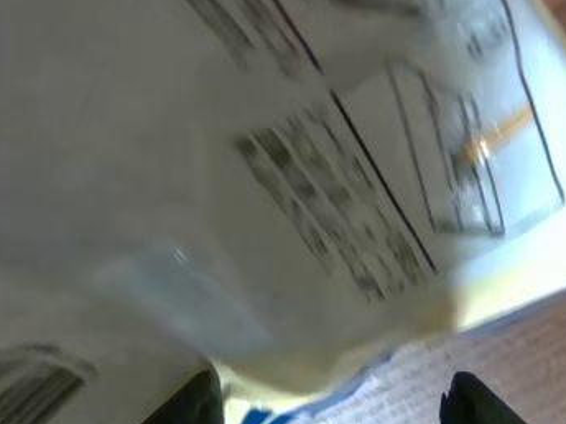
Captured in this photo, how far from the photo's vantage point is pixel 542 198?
109 mm

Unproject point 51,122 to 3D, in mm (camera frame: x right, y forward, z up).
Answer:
(-42, 101, 16)

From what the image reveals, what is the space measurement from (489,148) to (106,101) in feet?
0.244

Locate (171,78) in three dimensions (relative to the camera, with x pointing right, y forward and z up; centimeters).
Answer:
(-2.0, 10.0, 2.5)

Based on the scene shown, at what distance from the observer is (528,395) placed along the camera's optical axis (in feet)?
0.399

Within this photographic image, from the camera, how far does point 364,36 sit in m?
0.098

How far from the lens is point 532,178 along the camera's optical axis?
0.351 ft

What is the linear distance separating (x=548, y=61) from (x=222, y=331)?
86mm

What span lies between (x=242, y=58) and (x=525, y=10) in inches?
2.16

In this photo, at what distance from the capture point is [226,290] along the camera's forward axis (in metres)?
0.110

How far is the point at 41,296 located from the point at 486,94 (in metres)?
0.097

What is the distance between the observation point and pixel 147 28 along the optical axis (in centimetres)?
9.7

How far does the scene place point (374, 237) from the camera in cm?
11.0

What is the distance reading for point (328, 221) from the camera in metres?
0.108

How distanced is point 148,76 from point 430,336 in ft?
0.260

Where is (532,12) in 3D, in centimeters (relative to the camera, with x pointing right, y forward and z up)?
(4.8, 9.8, 3.8)

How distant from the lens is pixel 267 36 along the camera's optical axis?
97mm

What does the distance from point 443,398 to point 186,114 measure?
8.2cm
